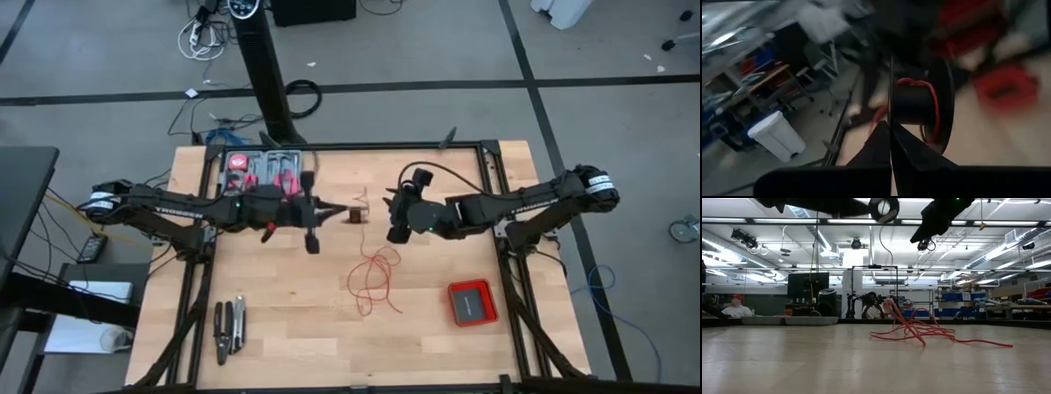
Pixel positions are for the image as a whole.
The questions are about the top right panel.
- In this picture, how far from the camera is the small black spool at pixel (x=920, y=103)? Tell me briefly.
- It's roughly 12 centimetres from the lens.
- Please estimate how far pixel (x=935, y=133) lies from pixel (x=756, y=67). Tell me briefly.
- Straight line: 452 centimetres.
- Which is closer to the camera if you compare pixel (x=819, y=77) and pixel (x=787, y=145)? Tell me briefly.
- Pixel (x=787, y=145) is the nearer one.
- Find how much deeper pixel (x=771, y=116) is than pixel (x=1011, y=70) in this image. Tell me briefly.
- It's 181 centimetres deeper.
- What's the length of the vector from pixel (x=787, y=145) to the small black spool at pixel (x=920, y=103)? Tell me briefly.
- Looks like 259 centimetres.
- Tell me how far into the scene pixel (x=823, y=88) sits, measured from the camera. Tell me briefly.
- Around 294 centimetres.
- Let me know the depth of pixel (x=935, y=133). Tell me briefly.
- It's roughly 12 centimetres from the lens.
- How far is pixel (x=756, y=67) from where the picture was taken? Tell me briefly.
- Somewhere near 373 centimetres.
